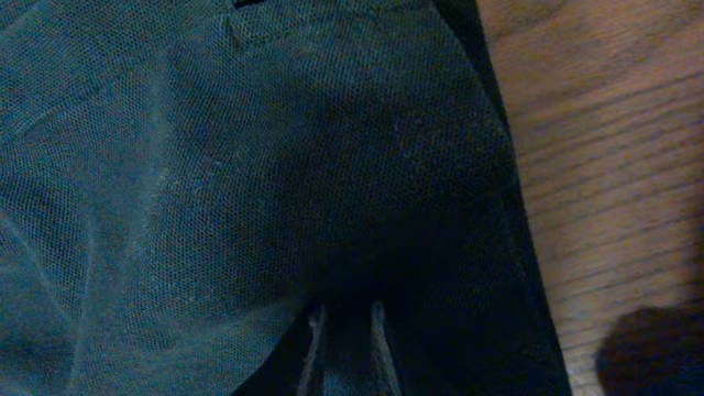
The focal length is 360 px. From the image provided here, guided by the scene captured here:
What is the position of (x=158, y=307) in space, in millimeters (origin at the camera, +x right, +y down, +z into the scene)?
(-45, 27, 85)

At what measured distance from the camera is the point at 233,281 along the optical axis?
0.270ft

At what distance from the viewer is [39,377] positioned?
0.364 feet

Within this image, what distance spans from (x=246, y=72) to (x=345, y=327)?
64 millimetres

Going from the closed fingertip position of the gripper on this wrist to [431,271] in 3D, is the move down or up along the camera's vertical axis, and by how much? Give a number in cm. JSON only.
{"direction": "up", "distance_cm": 1.7}

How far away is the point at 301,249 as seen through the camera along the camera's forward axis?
81 millimetres

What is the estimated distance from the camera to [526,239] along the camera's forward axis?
0.08 metres

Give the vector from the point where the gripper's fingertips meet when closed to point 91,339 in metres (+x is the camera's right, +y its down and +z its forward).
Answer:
(-0.069, 0.004, 0.000)

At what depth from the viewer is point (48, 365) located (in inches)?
4.31

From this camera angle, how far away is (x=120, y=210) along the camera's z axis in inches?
3.59

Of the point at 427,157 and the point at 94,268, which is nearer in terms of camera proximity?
the point at 427,157

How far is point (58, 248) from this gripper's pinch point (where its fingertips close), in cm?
8.3

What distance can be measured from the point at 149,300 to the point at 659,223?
0.12m

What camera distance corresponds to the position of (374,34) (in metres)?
0.07

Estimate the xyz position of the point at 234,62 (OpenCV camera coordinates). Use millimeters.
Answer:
(-25, -29, 78)

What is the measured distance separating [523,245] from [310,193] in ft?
0.17

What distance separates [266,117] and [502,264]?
62mm

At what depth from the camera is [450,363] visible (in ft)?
0.28

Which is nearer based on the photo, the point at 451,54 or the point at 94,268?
the point at 451,54

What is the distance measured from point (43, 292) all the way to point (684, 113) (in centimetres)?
17.4

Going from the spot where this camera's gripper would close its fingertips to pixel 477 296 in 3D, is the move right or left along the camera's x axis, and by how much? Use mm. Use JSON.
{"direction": "right", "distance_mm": 30}

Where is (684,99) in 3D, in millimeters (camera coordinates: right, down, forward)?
(76, -22, 80)

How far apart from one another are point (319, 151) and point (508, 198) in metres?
0.04

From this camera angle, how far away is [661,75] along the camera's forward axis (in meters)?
0.08
